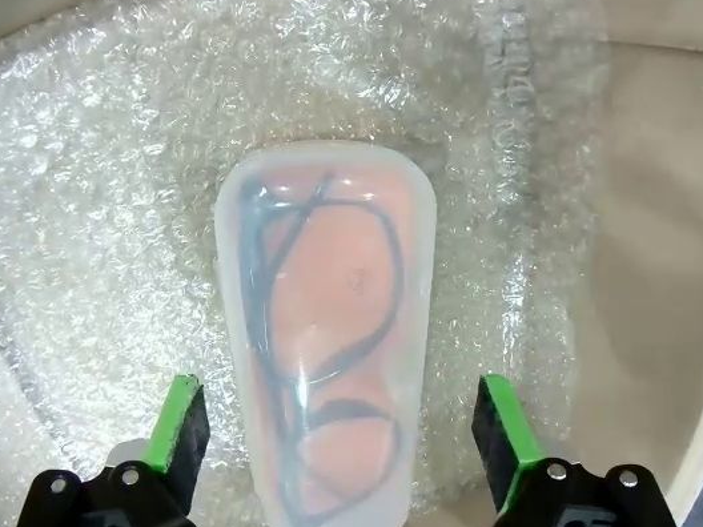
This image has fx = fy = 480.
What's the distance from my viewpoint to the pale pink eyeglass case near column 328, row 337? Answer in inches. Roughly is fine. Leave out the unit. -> 6
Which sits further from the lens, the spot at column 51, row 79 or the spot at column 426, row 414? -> spot at column 426, row 414
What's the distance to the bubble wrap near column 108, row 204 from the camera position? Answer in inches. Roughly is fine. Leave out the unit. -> 5
